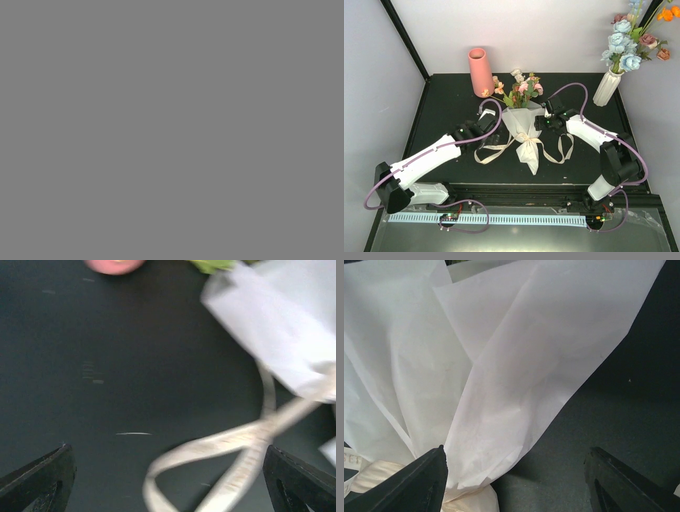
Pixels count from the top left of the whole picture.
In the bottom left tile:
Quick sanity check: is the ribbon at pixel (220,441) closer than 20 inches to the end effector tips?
yes
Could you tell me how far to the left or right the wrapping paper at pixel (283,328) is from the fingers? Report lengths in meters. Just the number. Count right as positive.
0.126
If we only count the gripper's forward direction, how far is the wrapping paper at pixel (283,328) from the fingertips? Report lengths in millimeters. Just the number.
164
